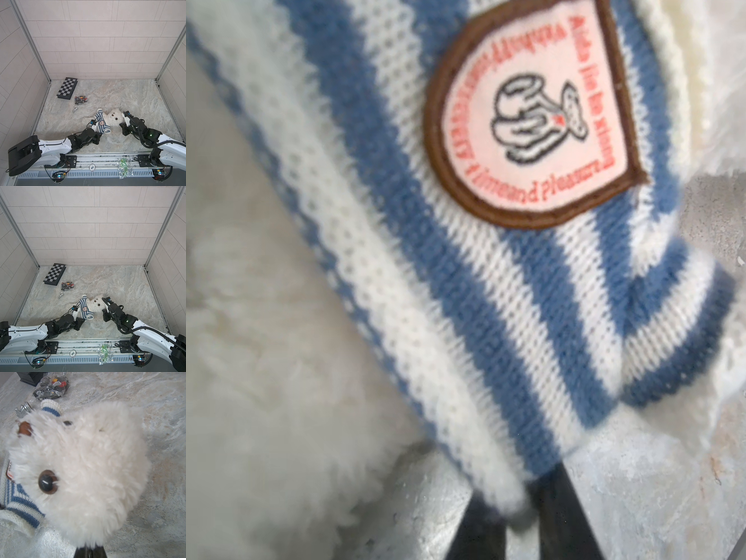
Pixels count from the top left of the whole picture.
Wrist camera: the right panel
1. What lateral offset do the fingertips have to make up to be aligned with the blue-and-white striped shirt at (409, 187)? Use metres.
Estimate: 0.017 metres left.
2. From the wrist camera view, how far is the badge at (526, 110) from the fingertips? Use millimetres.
approx 79 millimetres
